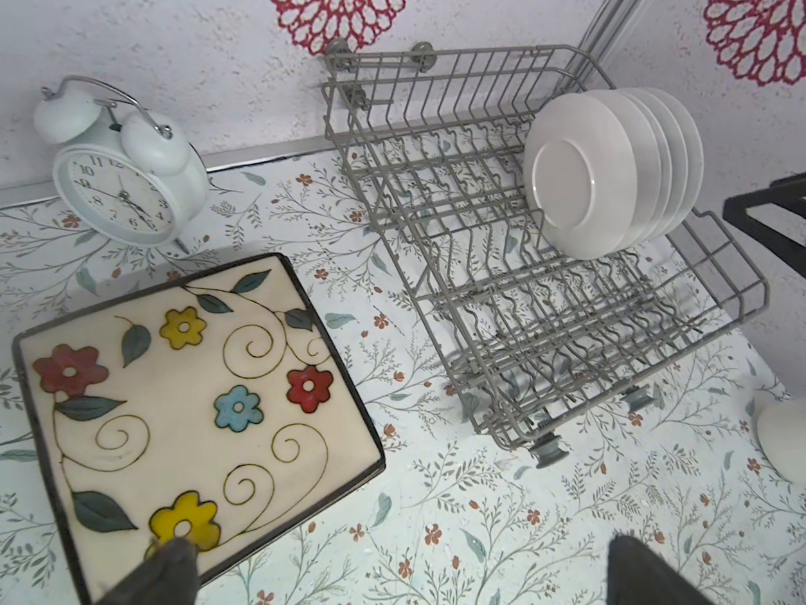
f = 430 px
Relative to the hand, does the flowered plate located at (206, 433) fall on the left or right?
Answer:
left
need to line up on the white alarm clock located at (129, 167), how much each way
Answer:
0.21 m left and 0.03 m up
What's the forward offset of the white alarm clock located at (129, 167) from the fingertips along the tool axis?
Answer:
0.30 m
how far forward along the approach axis is the flowered plate located at (206, 433) relative to the finger tips
Answer:
0.20 m
